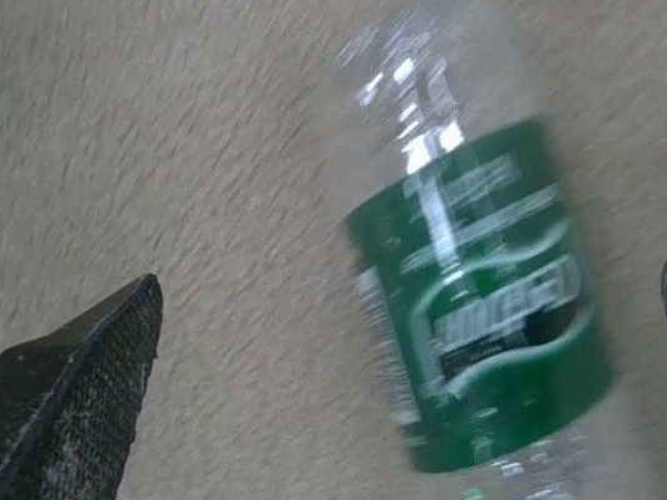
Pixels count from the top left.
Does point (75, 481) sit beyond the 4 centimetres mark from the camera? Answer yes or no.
yes

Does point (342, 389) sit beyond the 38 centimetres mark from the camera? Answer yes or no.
no

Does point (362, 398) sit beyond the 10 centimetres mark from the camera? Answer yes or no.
yes

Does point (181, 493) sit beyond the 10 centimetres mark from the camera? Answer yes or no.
yes

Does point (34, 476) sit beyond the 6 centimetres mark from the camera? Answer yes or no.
yes

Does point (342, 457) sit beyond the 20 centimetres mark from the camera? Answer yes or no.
yes

